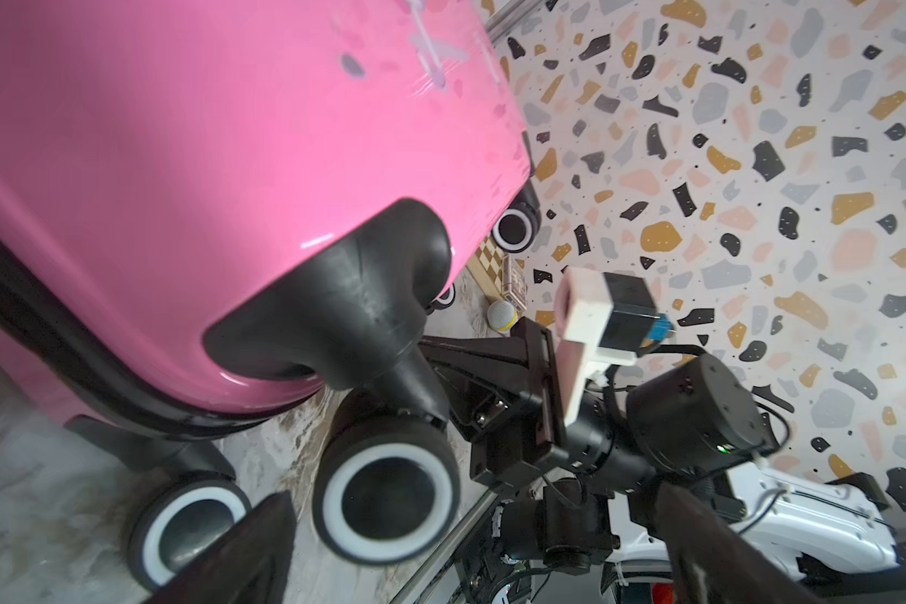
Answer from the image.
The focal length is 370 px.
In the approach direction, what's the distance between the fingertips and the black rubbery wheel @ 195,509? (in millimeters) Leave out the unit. 67
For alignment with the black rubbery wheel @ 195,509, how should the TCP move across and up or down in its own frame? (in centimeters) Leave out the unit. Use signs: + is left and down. (15.4, 9.8)
